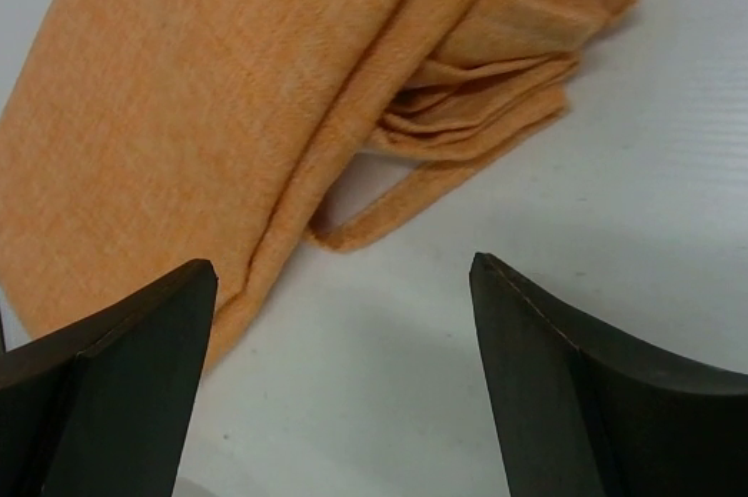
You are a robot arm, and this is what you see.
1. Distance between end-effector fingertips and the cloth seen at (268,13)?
104 mm
